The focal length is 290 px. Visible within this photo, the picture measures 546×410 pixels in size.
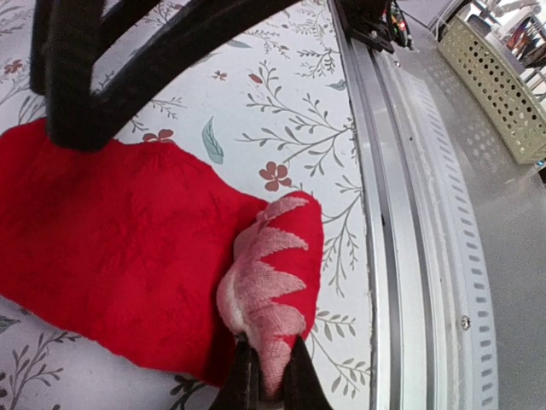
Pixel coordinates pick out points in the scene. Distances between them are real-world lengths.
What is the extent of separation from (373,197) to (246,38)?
158 millimetres

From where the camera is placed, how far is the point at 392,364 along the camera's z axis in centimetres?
12.6

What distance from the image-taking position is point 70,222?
0.284 ft

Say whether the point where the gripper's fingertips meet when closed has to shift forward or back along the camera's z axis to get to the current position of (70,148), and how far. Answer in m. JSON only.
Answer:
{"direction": "back", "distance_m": 0.035}

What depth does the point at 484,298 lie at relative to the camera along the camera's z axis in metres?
0.173

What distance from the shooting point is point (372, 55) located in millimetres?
287

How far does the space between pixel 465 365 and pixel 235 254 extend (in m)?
0.167

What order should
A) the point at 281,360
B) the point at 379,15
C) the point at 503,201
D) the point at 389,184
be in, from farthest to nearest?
the point at 379,15 > the point at 503,201 > the point at 389,184 > the point at 281,360

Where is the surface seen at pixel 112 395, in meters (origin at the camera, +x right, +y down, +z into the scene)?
(-0.058, 0.072, 0.080)

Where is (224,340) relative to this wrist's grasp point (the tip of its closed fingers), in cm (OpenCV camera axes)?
(-1.7, -0.1, 0.4)

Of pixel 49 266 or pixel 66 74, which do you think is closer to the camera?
pixel 66 74

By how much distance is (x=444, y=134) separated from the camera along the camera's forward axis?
0.852 ft

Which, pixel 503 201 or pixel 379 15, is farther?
pixel 379 15

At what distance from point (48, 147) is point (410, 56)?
0.417 meters

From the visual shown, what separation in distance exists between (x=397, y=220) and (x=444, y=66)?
0.404 m

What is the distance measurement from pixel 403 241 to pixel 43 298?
7.25 inches

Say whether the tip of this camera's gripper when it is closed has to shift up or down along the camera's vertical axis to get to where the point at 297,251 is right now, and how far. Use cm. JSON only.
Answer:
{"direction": "up", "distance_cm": 3.5}

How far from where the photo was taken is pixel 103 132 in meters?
0.062

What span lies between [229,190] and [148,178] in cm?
3.4

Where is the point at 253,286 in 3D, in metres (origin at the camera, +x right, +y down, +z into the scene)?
(-0.005, 0.027, 0.090)

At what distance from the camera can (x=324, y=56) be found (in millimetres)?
241

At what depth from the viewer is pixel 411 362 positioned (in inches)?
5.10

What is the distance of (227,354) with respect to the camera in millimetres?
96

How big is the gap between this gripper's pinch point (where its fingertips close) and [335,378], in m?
0.045

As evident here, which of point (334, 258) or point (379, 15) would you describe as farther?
point (379, 15)

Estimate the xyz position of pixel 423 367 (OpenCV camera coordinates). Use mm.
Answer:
(86, 94, 130)

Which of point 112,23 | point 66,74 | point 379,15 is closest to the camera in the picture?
point 66,74
